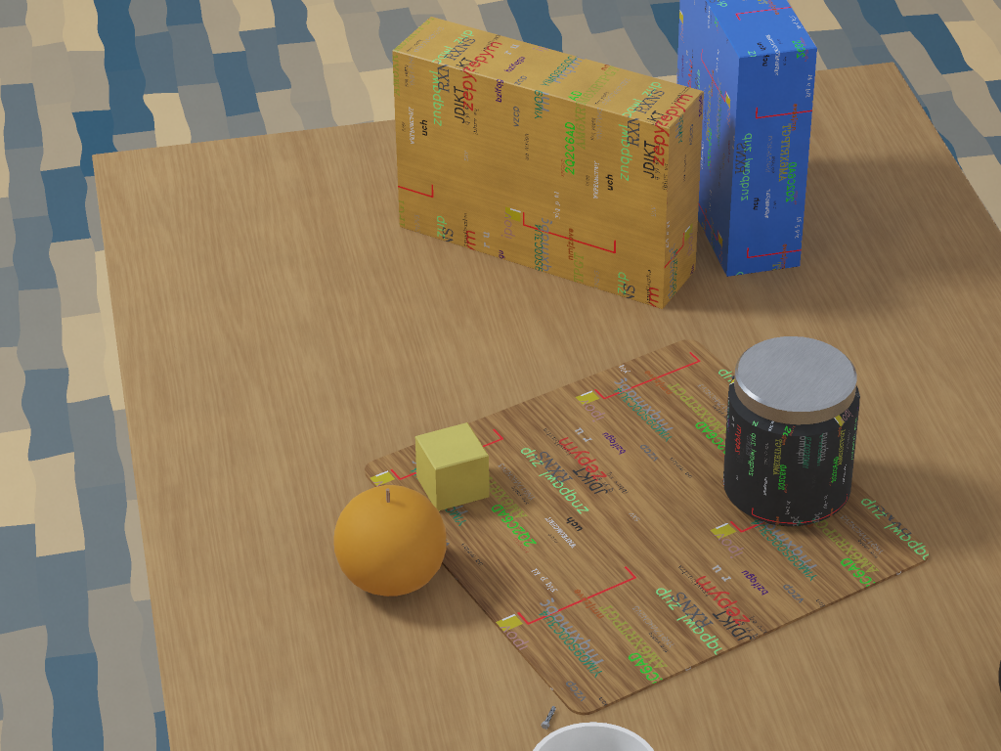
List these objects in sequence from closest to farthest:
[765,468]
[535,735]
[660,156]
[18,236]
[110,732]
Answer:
[535,735], [765,468], [660,156], [110,732], [18,236]

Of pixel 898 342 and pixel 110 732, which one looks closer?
pixel 898 342

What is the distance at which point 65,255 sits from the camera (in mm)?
3320

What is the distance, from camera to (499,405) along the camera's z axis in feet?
6.00

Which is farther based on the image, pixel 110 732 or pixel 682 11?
pixel 110 732

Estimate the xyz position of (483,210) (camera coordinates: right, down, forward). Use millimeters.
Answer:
(-13, -129, 1954)

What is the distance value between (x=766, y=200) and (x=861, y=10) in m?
1.97

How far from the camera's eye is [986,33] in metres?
3.75

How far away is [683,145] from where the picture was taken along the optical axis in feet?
6.08

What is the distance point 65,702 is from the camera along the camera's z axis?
2.67m

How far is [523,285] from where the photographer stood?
1.95m

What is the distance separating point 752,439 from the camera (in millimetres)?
1677

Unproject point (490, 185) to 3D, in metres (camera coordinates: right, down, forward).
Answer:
(-0.008, -0.148, 1.936)

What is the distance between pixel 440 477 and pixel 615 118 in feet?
1.03

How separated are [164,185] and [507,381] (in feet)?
1.28

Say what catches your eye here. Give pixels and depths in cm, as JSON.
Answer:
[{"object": "jar", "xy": [791, 431], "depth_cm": 166.0}, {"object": "box", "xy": [750, 126], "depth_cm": 186.9}]

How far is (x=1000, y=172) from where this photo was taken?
345.5 cm

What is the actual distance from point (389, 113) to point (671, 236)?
1749mm
